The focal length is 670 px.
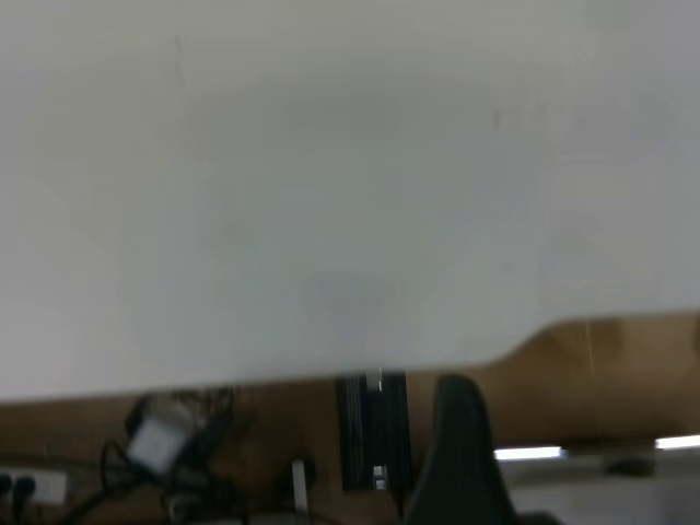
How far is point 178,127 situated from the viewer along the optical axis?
17.20 inches

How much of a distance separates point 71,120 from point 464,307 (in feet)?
0.918

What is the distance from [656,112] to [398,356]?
231 mm

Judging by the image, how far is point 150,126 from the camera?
17.20 inches

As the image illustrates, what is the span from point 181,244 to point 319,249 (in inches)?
3.48

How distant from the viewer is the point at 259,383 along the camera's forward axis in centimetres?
41.8

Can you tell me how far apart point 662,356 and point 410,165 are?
198mm

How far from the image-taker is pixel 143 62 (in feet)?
1.450

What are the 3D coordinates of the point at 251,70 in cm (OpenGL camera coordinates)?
(-7.0, 13.2, -44.2)

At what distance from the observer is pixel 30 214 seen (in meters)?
0.429

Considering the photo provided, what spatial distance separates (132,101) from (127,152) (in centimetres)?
3.4

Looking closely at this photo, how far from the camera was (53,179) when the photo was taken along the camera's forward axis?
432 millimetres

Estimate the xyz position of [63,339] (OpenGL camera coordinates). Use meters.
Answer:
(-0.182, -0.043, -0.419)

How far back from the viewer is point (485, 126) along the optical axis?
43.8 centimetres

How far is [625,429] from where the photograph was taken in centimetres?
41.7

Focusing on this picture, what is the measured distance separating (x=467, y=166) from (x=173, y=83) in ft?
0.654

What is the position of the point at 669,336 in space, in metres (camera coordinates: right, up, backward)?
(0.195, -0.041, -0.423)

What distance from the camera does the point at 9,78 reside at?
440 mm
